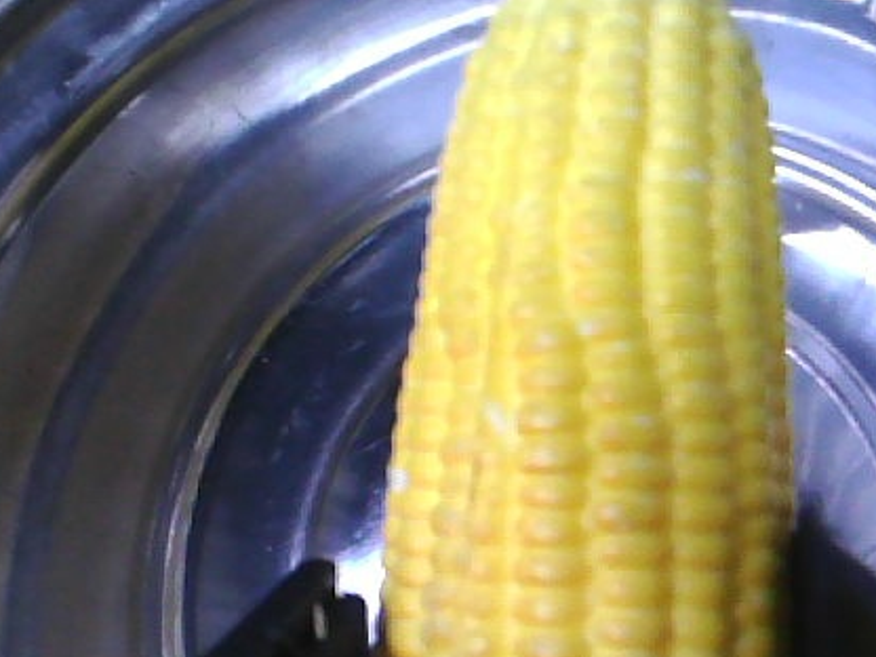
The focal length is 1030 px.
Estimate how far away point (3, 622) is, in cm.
18.2
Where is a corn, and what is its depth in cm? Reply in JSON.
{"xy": [588, 516], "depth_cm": 9.6}
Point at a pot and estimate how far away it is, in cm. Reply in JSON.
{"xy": [158, 180], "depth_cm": 18.8}
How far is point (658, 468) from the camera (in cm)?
9.7
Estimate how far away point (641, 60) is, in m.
0.110
